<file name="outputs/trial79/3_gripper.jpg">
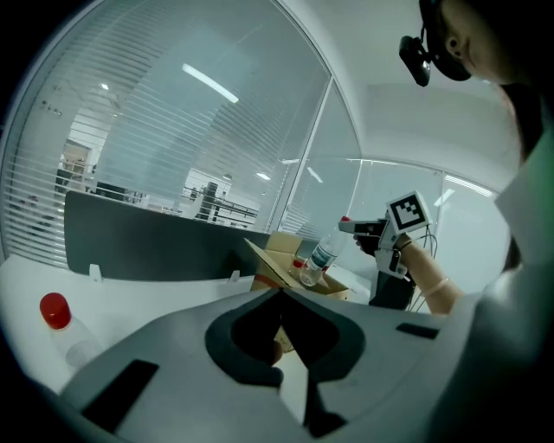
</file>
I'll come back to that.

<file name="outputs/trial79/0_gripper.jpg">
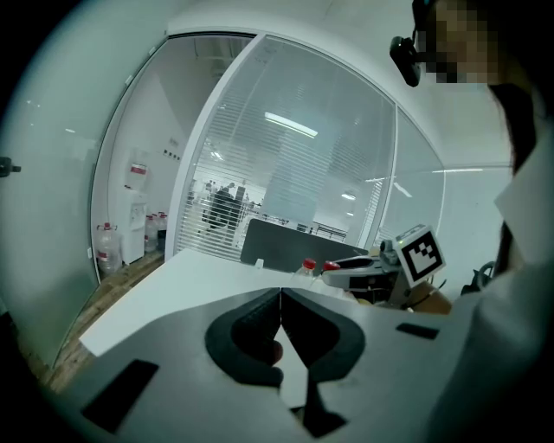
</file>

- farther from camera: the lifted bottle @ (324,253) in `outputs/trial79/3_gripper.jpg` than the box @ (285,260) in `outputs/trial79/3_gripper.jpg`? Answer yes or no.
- no
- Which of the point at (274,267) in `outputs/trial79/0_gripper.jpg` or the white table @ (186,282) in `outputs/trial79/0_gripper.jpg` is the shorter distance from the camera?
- Of the point at (274,267) in `outputs/trial79/0_gripper.jpg` and the white table @ (186,282) in `outputs/trial79/0_gripper.jpg`, the camera is closer to the white table @ (186,282) in `outputs/trial79/0_gripper.jpg`.
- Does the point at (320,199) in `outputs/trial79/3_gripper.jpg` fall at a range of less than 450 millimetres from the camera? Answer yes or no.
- no
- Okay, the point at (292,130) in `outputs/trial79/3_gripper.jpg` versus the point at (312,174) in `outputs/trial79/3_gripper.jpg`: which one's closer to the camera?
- From the camera's viewpoint, the closer of the point at (292,130) in `outputs/trial79/3_gripper.jpg` and the point at (312,174) in `outputs/trial79/3_gripper.jpg` is the point at (292,130) in `outputs/trial79/3_gripper.jpg`.
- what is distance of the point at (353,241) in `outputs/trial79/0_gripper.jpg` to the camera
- Relative to the camera, the point at (353,241) in `outputs/trial79/0_gripper.jpg` sits at a depth of 834 millimetres.
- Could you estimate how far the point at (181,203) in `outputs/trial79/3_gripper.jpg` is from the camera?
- The point at (181,203) in `outputs/trial79/3_gripper.jpg` has a depth from the camera of 406 millimetres.
